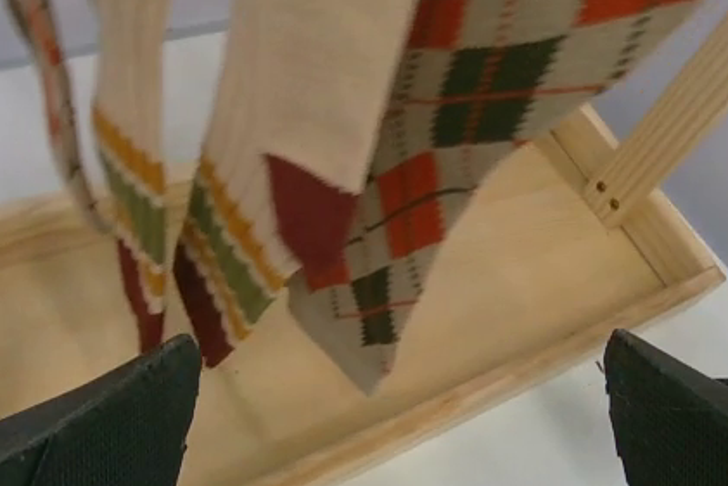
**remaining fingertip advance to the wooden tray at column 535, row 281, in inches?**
10.7 inches

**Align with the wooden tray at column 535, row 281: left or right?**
right

